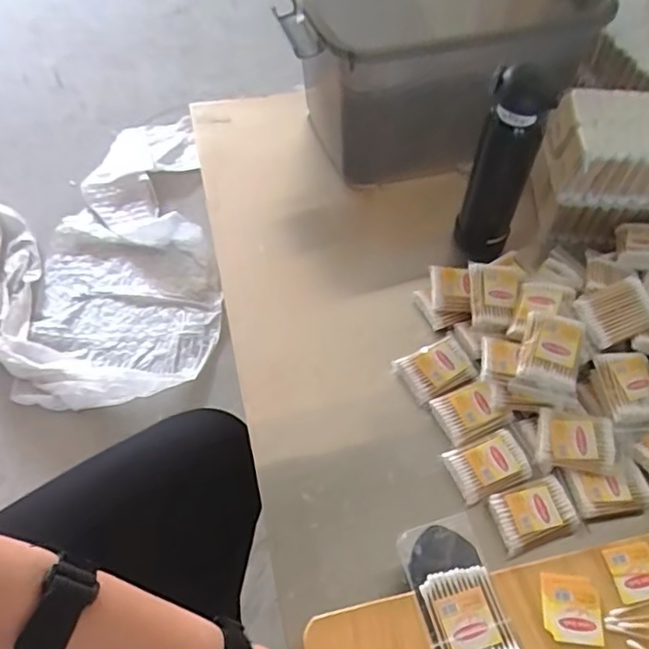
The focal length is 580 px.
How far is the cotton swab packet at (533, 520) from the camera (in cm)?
54.8
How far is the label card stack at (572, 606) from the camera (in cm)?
46.0
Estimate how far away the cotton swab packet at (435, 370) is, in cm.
62.3
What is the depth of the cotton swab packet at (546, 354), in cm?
57.8
